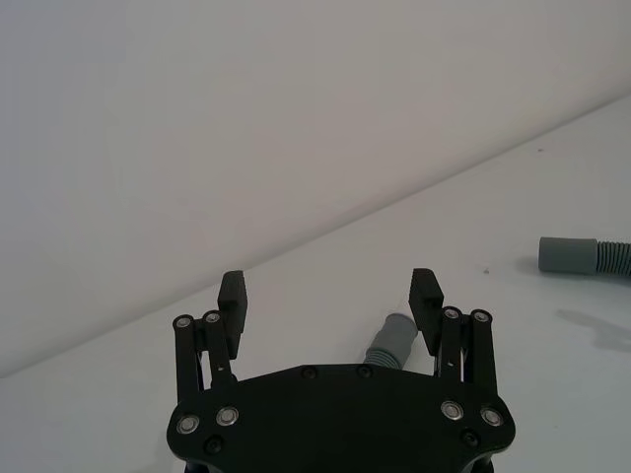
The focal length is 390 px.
Q1. What depth does the camera see the spot at [500, 361] at in inches? Format: JSON
A1. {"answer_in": 9.8}

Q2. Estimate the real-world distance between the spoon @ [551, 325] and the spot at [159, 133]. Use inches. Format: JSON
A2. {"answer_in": null}

